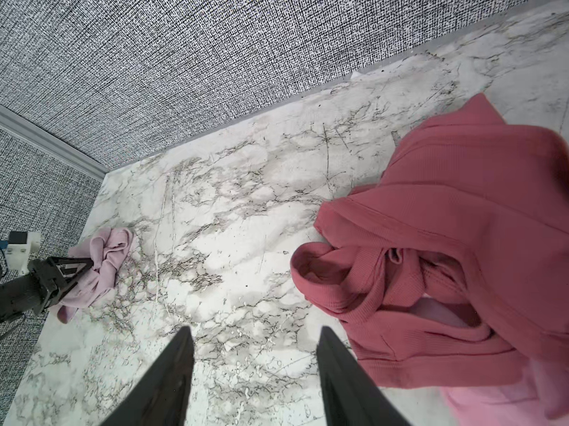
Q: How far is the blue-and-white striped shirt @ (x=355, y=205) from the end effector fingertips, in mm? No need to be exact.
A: Not in view.
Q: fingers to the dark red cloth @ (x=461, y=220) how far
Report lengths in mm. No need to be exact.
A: 180 millimeters.
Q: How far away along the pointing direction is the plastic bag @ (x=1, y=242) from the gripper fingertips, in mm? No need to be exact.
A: No plastic bag visible.
